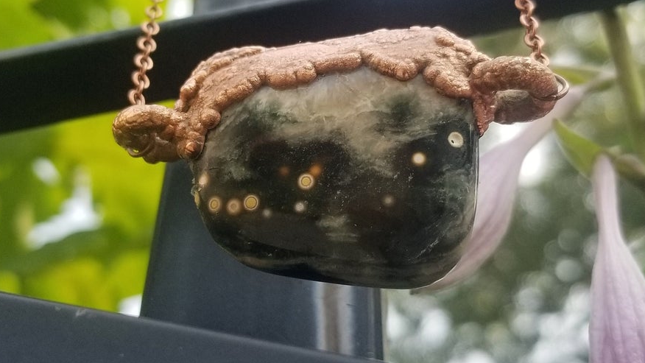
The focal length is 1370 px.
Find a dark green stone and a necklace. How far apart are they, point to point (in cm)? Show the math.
Dark green stone: pixel (344, 180), depth ≈ 16.1 cm
Necklace: pixel (338, 111), depth ≈ 16.2 cm
Offset across the image ≈ 0.8 cm
Depth offset = 16.2 − 16.1 = 0.1 cm
Straight-line distance = √(offset across the image² + depth offset²) = √(0.8² + 0.1²) = 0.8 cm
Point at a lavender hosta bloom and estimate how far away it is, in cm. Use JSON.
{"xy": [633, 325], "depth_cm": 18.0}
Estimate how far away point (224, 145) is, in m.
0.165
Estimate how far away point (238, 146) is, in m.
0.164
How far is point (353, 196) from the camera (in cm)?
16.0
